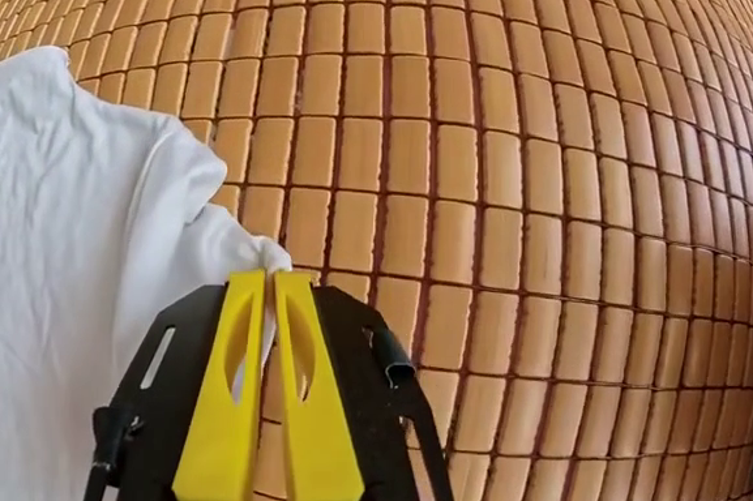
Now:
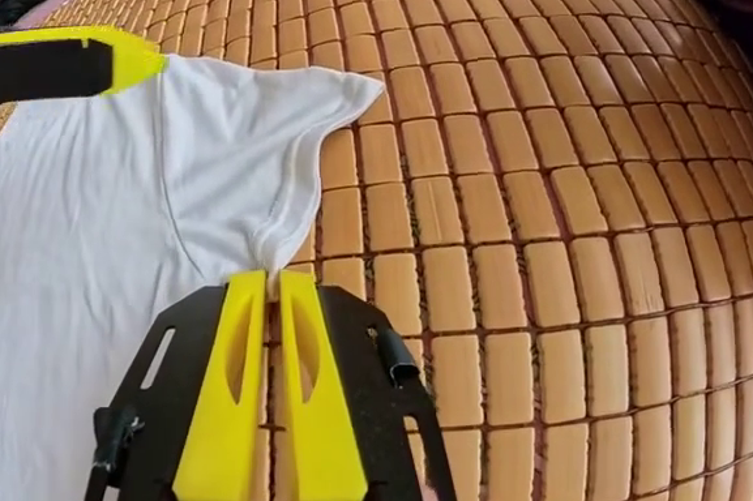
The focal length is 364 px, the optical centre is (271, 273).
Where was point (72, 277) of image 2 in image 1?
[54, 404]
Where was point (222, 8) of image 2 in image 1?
[250, 39]
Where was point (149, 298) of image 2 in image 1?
hidden
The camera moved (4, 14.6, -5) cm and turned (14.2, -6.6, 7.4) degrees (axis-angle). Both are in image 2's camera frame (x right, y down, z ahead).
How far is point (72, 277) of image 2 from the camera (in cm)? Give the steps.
Same point in image 1: (54, 404)
Lens distortion: too large to triangulate
Estimated depth ≈ 23.8 cm
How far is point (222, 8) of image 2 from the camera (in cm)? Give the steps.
Same point in image 1: (250, 39)
Lens distortion: too large to triangulate
Estimated depth ≈ 27.1 cm
